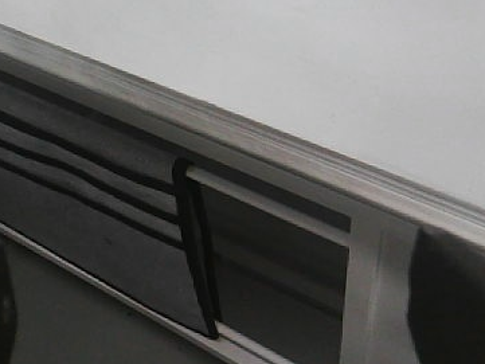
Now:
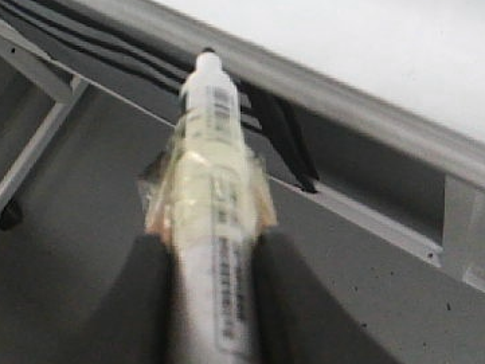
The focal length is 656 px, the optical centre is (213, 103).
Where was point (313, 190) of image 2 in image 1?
[216, 334]
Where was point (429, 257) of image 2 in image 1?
out of view
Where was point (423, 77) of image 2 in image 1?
[337, 121]
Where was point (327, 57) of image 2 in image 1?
[262, 110]
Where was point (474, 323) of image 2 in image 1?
out of view
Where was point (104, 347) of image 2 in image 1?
on the gripper
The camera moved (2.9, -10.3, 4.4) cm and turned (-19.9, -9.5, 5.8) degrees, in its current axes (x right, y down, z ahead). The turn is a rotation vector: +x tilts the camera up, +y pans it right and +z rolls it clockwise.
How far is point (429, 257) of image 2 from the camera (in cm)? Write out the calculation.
Match in image 1: out of view, so can't triangulate
Depth ≈ 64.6 cm
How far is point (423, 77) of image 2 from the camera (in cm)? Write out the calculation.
Match in image 1: (337, 121)
Lens distortion: small
With the camera's turn undone = (337, 121) rotated by (19.9, 9.5, -5.8) degrees = (455, -140)
Parallax in y = -140 − 77 = -217 px
Pixels from centre = -140 − 103 = -243 px
Depth = (focal length × move down − pixels from centre × move ahead) / parallax = (656 × (-10.3) − (-243) × 4.4) / (-217) = (-6756.8 − (-1069.2)) / (-217) = -5687.6 / (-217) = 26.2 cm
